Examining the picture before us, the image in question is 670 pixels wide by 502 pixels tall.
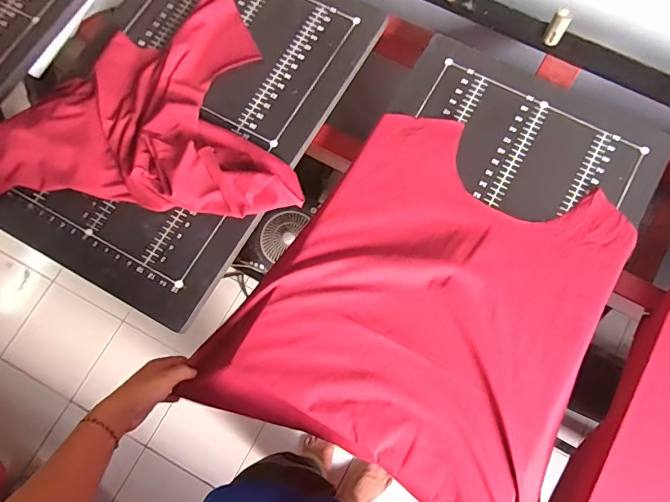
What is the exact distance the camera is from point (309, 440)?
137.5 centimetres

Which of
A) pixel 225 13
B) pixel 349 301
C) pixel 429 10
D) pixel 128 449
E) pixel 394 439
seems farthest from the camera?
pixel 128 449

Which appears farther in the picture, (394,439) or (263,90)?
(263,90)

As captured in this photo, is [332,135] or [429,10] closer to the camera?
[332,135]

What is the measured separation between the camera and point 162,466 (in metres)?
1.499

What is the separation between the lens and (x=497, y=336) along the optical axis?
0.544 m

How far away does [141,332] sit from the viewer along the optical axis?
170.2 centimetres

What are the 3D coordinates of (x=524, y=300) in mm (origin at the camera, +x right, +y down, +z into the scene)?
(255, 68, 555)

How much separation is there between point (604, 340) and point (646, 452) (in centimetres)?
18.9

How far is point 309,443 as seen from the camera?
1370mm

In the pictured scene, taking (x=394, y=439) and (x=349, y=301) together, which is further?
(x=349, y=301)

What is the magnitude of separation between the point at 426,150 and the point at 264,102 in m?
0.266

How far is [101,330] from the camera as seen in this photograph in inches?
73.43

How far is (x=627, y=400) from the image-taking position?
519 millimetres

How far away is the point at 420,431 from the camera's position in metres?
0.523

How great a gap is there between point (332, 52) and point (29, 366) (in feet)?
5.837

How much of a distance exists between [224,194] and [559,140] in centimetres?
49.8

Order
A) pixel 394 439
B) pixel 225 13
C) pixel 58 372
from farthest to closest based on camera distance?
pixel 58 372 > pixel 225 13 > pixel 394 439

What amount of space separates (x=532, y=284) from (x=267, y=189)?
1.276 ft

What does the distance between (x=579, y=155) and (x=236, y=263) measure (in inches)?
44.17

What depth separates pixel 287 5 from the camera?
2.480ft

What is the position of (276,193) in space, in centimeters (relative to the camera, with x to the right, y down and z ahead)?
(-8.1, -7.8, 63.6)

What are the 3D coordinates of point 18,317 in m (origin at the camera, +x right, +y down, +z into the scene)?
(-1.257, 0.277, 1.808)
